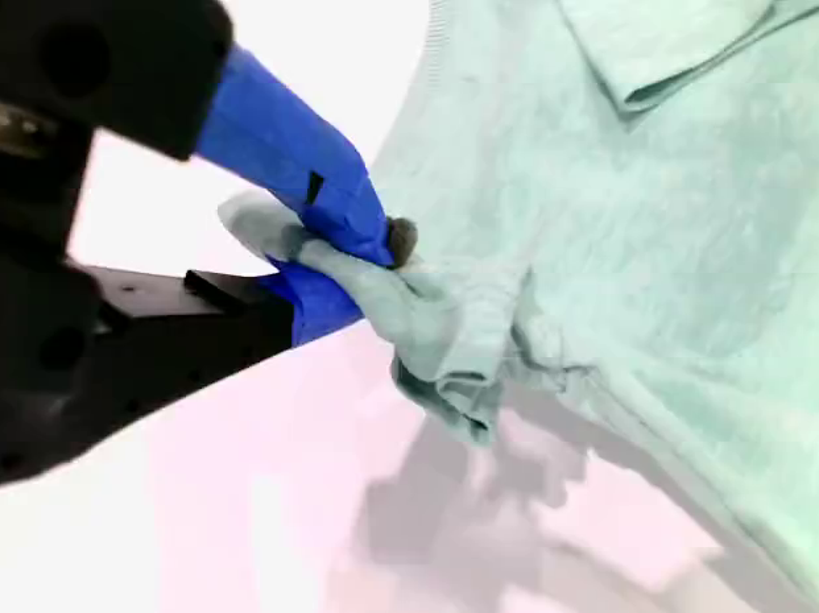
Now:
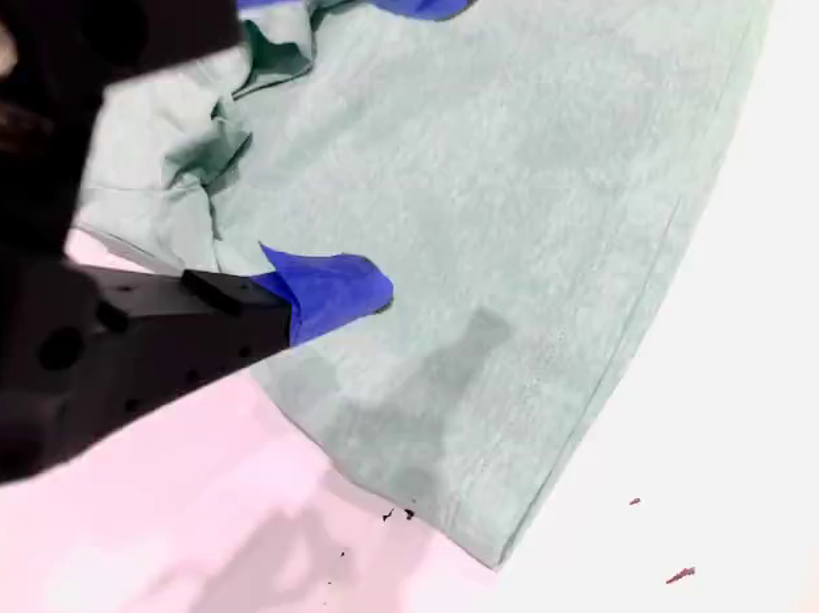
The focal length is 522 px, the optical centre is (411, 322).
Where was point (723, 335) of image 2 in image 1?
out of view
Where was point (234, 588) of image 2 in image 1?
out of view
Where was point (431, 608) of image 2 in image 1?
out of view
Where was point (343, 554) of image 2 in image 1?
out of view
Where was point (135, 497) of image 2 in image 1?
out of view
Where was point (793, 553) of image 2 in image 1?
out of view
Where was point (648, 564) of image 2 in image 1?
out of view
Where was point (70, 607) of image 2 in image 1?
out of view
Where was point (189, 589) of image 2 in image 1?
out of view
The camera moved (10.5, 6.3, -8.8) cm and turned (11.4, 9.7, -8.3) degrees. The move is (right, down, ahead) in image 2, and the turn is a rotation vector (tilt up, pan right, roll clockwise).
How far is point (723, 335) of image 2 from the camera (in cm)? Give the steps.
In image 1: out of view, so can't triangulate
Depth ~ 11.7 cm
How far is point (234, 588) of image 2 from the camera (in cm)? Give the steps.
In image 1: out of view, so can't triangulate
Depth ~ 13.6 cm
